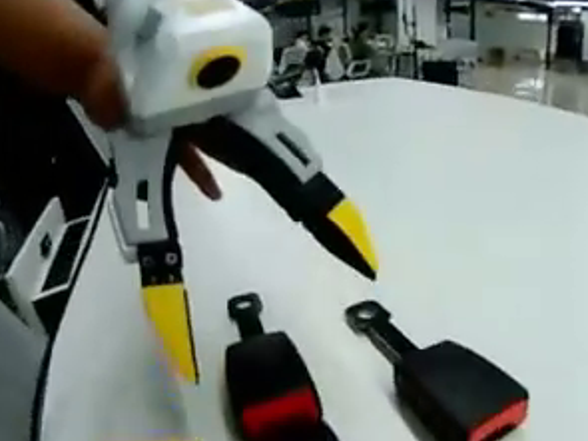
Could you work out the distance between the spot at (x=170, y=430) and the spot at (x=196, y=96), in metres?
Just about 0.193 metres.
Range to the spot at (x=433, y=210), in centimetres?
The depth is 46.9 centimetres.
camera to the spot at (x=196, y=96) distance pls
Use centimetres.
It's about 19.6 centimetres away.
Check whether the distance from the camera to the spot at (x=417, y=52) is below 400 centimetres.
no
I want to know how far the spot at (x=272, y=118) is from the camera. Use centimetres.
23.5 centimetres or so.
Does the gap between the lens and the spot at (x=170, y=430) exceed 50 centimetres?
no
